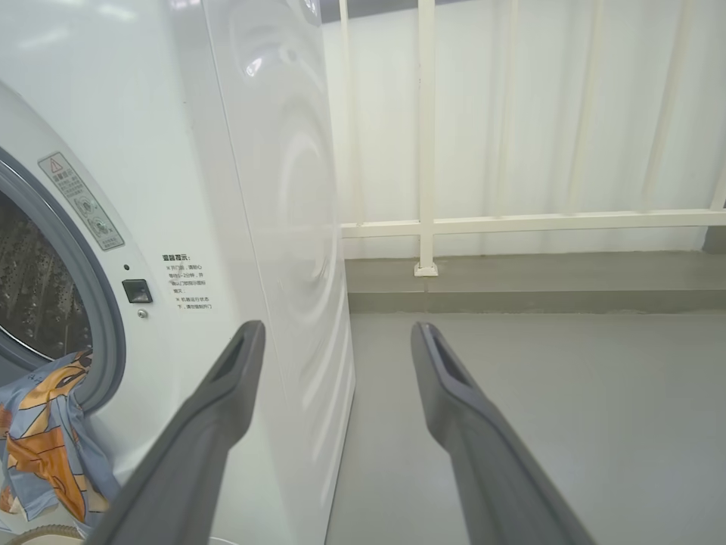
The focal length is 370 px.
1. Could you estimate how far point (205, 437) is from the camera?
65mm
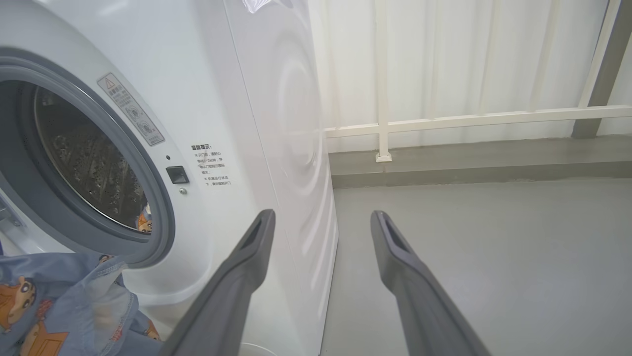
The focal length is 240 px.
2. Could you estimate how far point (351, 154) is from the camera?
1312mm
